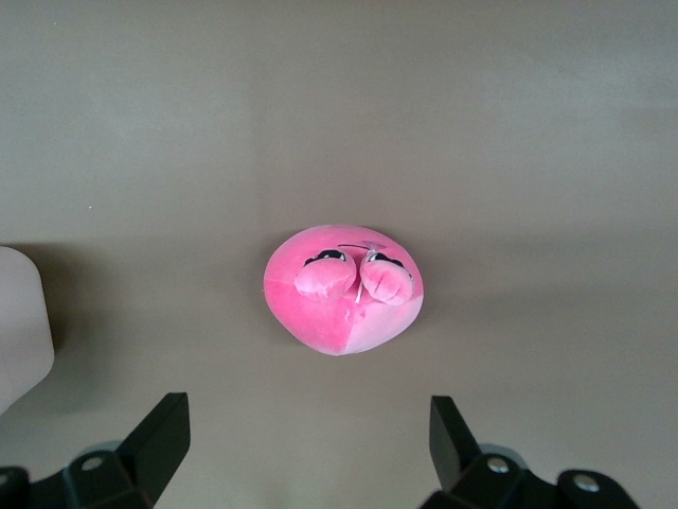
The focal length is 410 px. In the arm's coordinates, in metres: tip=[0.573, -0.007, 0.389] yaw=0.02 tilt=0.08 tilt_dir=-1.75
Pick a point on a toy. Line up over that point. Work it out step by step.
Toy: at (345, 287)
Where the gripper would land: (330, 281)
Error right in the image ≈ 0.013 m
Error up in the image ≈ -0.008 m
Image right, in the arm's axes = (cos(yaw), sin(yaw)) = (cos(0.02), sin(0.02)) = (1.000, 0.020)
Image up, in the arm's axes = (-sin(yaw), cos(yaw)) = (-0.020, 1.000)
Move = error right × image right + error up × image up = 0.013 × (1.000, 0.020) + (-0.008) × (-0.020, 1.000) = (0.013, -0.008) m
Target = tip + move = (0.573, -0.007) + (0.013, -0.008) = (0.586, -0.015) m
Length of the move = √(0.013² + (-0.008)²) = 0.015 m
Already lined up (within 0.02 m)? 0.015 < 0.02, so yes
